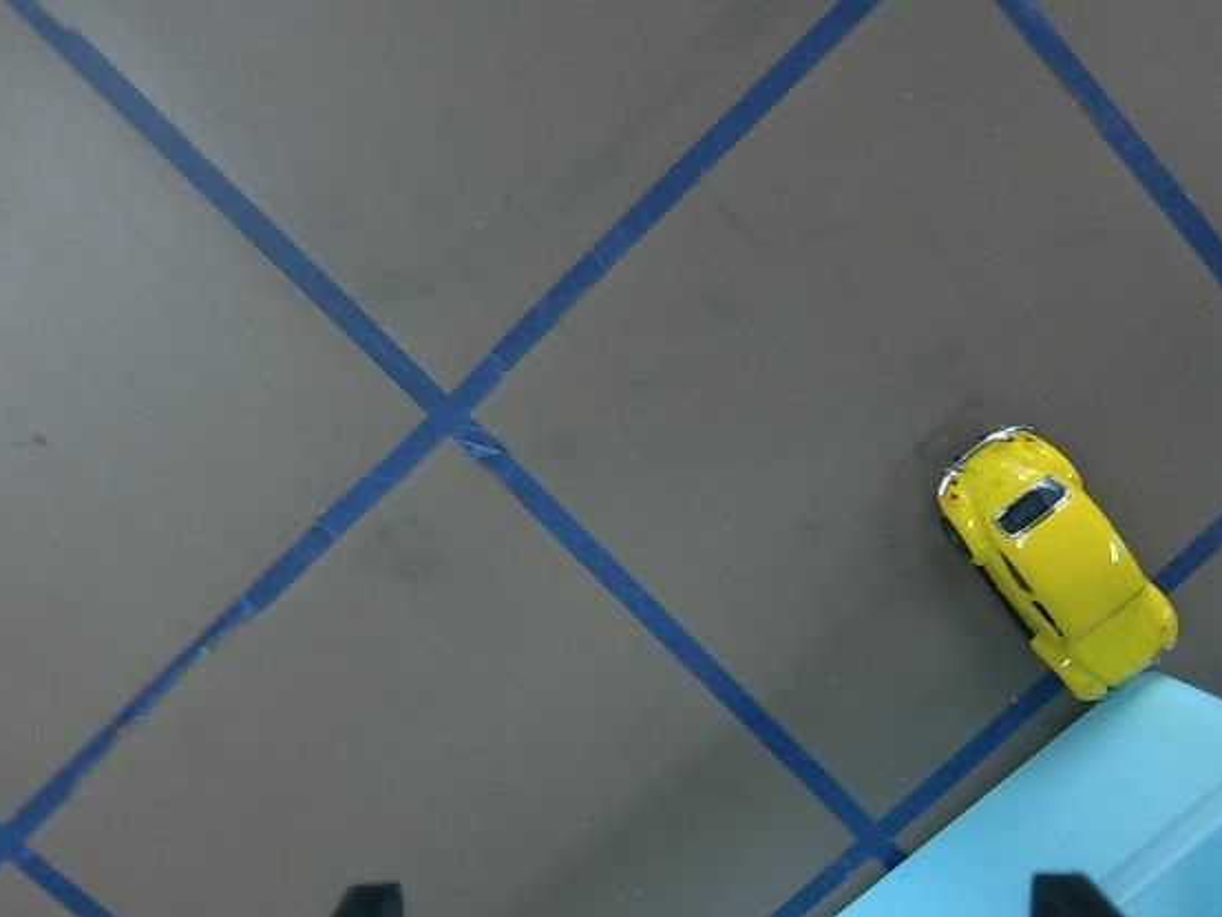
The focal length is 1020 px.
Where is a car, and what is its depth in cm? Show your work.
Position in the image: (1015, 507)
Endpoints: (970, 449), (1139, 670)
Size in pixels = √((1139 − 970)² + (670 − 449)²) = 278 px
True size ≈ 10.4 cm
Distance from the camera = focal length × true size ÷ size in pixels = 1020 × 10.4 ÷ 278 = 38.2 cm
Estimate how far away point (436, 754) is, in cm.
39.3
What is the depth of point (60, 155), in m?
0.344
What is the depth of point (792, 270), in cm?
36.3
